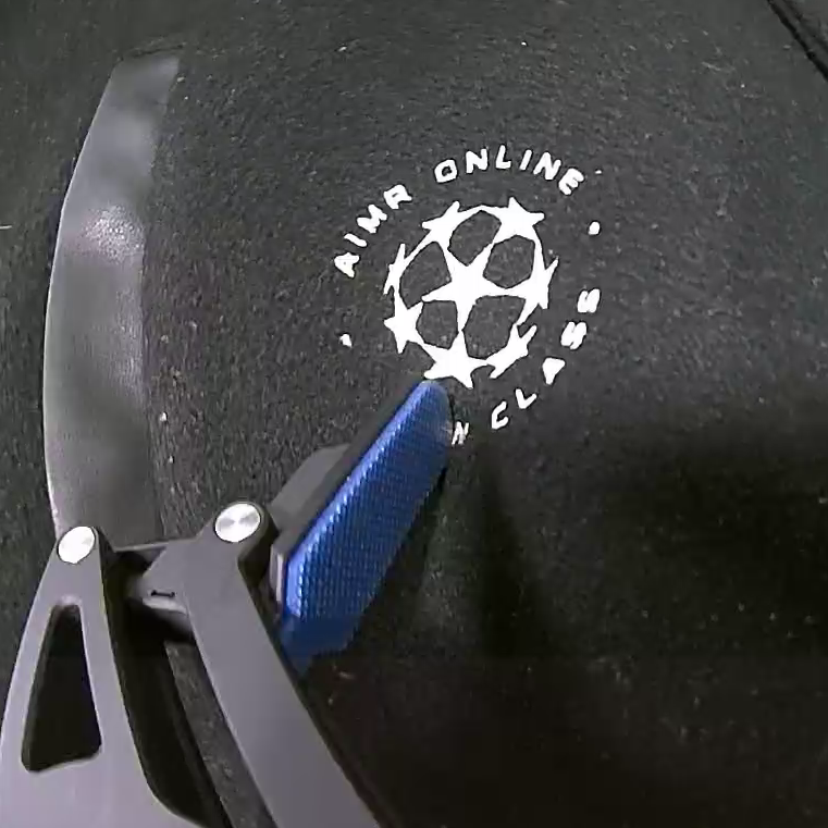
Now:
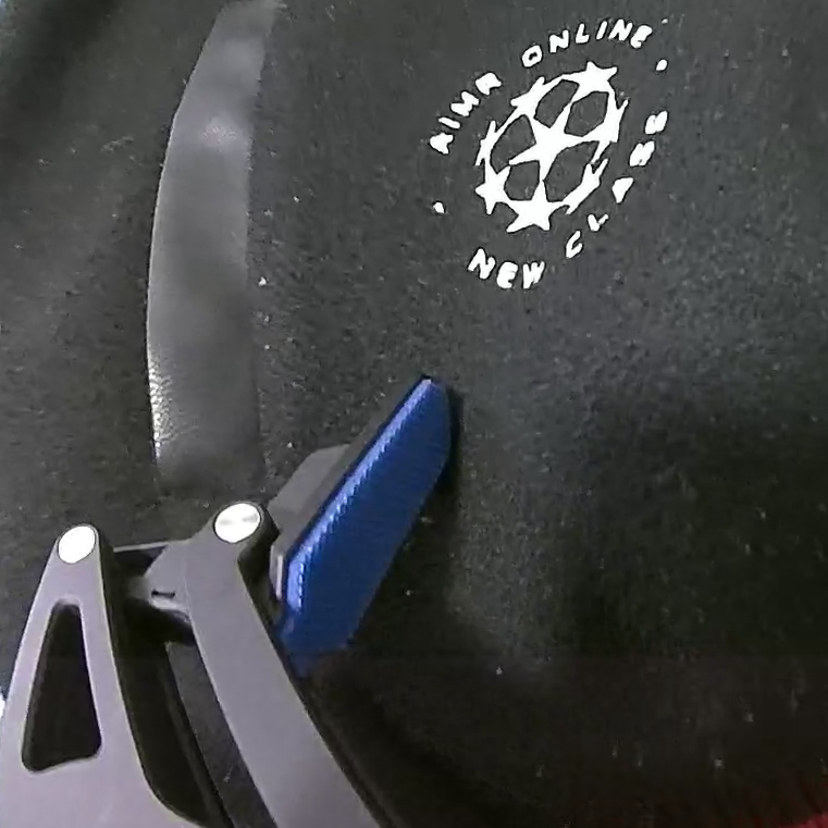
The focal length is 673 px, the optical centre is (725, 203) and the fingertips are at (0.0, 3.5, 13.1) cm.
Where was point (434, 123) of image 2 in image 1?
[339, 239]
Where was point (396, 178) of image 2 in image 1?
[300, 304]
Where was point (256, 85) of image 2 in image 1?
[148, 177]
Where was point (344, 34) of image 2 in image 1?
[245, 119]
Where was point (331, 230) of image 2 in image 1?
[231, 362]
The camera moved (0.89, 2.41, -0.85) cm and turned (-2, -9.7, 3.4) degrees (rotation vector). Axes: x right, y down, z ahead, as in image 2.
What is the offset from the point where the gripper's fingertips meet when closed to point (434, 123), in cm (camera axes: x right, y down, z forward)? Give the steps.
Match in image 1: (339, 239)
Lens distortion: too large to triangulate
Depth ≈ 12.6 cm
Right of the camera ≈ -5.9 cm
Down from the camera ≈ -1.6 cm
From the fingertips = (right, down, depth) − fingertips = (-5.9, -1.6, 12.6) − (0.0, 3.5, 13.1) = (-5.9, -5.1, -0.5) cm
If I closed now, would that point be between the fingertips? no
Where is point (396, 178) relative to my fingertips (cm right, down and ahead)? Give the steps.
Match in image 1: (300, 304)
Lens distortion: too large to triangulate
Depth ≈ 12.0 cm
Right of the camera ≈ -6.4 cm
Down from the camera ≈ -0.5 cm
From the fingertips = (right, down, depth) − fingertips = (-6.4, -0.5, 12.0) − (0.0, 3.5, 13.1) = (-6.4, -4.0, -1.1) cm
If I closed now, would that point be between the fingertips? no
